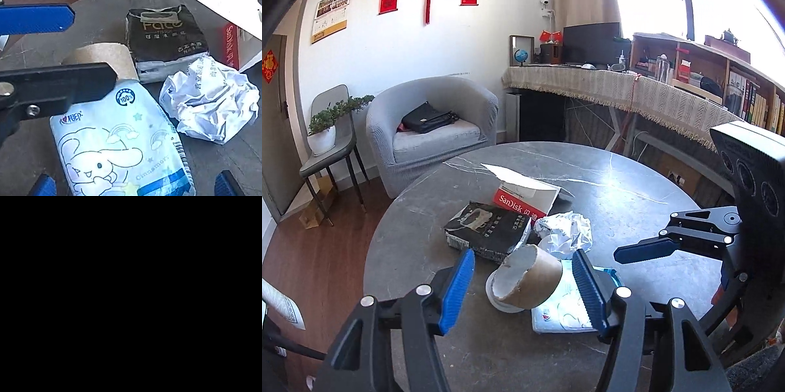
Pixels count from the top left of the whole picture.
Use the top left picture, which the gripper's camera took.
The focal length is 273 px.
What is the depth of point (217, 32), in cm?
23.2
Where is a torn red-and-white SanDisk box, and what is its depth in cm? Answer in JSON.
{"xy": [242, 38], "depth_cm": 19.0}
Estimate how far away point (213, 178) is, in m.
0.141
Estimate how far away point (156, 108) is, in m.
0.147
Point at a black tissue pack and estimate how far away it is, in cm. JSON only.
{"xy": [166, 35], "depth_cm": 19.9}
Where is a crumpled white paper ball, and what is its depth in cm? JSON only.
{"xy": [212, 105], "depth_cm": 13.8}
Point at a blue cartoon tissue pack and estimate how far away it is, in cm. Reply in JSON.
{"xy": [122, 158], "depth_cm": 13.3}
